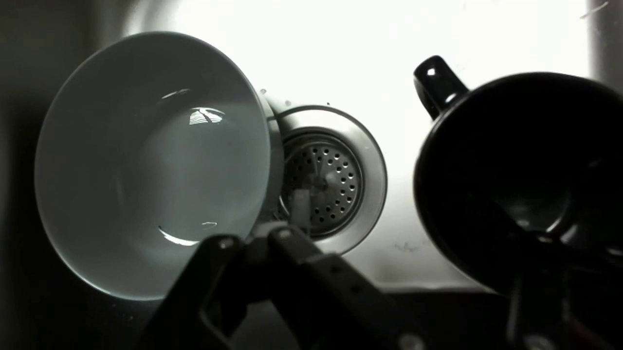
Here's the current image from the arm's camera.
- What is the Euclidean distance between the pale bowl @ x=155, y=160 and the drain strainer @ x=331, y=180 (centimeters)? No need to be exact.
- 16 centimetres
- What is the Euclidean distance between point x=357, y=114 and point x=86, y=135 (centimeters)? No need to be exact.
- 21 centimetres
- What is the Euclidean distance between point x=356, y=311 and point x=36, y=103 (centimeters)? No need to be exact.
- 31 centimetres
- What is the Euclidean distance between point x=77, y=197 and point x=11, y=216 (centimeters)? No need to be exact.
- 4 centimetres
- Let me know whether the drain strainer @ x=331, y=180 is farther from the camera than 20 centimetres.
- yes
